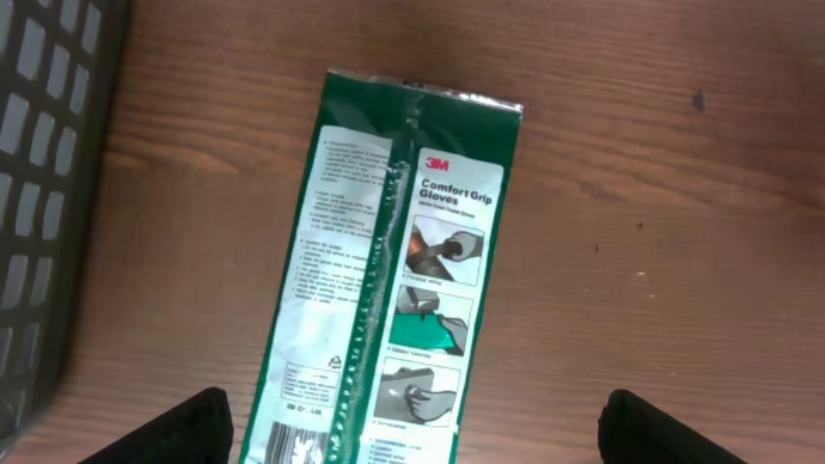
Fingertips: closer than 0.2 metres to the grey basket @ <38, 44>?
no
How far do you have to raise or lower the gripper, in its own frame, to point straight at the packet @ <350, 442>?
down: 0.172 metres
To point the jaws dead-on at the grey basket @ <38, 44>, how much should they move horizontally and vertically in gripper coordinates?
left: 0.179 metres; up: 0.067 metres
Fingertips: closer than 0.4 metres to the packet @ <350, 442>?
yes
